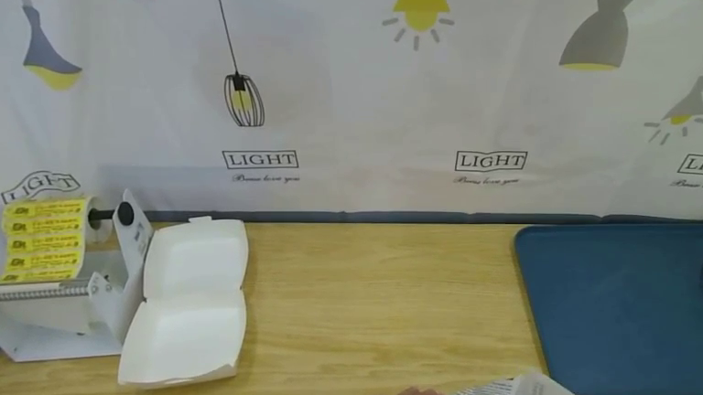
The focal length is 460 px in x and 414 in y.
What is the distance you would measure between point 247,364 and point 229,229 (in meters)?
0.199

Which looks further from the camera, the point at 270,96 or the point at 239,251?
the point at 239,251

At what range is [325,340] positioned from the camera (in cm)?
52.2

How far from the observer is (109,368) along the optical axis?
51.9 cm

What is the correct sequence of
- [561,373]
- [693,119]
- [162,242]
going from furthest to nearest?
[162,242] > [693,119] > [561,373]

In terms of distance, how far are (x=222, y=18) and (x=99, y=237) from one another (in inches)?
12.56

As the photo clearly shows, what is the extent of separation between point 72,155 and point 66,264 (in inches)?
5.94

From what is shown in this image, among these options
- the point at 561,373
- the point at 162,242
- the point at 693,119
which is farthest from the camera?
the point at 162,242

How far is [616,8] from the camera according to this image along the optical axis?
445 millimetres

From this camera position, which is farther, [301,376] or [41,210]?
[41,210]

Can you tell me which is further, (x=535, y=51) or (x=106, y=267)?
(x=106, y=267)

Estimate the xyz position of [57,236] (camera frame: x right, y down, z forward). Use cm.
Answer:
(-32.1, 4.9, 52.8)

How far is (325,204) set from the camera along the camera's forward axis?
0.656m

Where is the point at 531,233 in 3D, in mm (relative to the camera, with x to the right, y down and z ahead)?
(251, 55, 621)

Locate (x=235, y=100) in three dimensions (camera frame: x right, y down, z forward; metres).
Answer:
(-0.129, -0.119, 0.536)

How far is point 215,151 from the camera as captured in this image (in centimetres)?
59.0

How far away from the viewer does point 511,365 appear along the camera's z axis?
18.95 inches

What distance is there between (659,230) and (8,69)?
2.650ft

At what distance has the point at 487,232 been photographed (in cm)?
63.6

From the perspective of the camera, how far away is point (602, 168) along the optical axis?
0.578 metres

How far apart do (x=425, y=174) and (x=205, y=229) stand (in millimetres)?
301

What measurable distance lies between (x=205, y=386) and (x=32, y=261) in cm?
24.1

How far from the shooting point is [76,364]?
528 millimetres
